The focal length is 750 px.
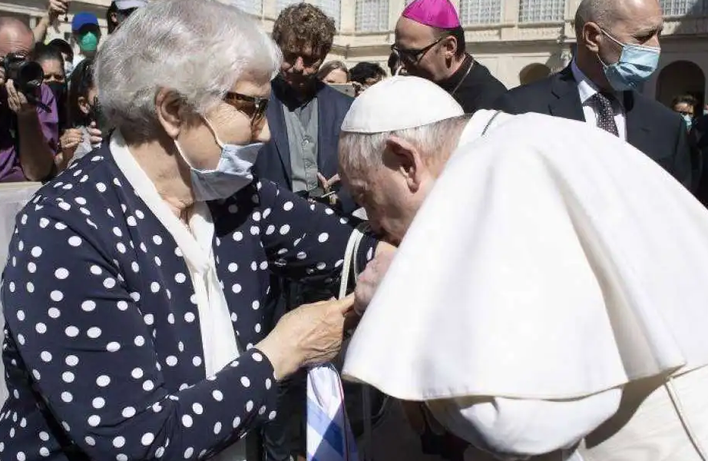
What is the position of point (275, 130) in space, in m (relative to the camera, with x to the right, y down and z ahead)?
(-0.43, -0.55, 4.13)

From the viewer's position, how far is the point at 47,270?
5.37 feet

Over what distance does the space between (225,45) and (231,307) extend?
704 mm

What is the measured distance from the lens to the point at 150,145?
1.95 metres

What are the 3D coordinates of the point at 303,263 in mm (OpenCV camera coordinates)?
(-163, 108, 2438)

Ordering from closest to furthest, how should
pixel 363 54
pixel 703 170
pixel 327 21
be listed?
pixel 703 170 < pixel 327 21 < pixel 363 54

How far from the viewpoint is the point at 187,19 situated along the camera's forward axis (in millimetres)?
1860

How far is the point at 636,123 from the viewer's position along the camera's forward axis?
3753 mm

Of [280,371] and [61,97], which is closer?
[280,371]

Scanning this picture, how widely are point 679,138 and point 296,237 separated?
2330 mm

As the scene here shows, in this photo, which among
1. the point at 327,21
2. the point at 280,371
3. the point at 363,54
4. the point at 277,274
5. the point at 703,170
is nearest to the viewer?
the point at 280,371

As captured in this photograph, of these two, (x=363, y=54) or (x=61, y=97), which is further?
(x=363, y=54)

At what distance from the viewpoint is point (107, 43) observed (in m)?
1.94

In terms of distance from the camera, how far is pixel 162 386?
1755 millimetres

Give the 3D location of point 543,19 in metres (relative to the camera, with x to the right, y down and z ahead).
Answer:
(6.26, -6.97, 24.81)

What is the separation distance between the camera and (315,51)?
431 centimetres

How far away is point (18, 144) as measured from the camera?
4.12 metres

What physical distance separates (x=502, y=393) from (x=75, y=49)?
13381 millimetres

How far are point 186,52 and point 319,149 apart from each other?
2.52m

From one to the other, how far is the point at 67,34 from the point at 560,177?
1808 centimetres

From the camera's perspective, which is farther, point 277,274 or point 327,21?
point 327,21

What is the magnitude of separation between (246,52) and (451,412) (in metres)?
1.06

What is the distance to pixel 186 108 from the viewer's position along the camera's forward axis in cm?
190
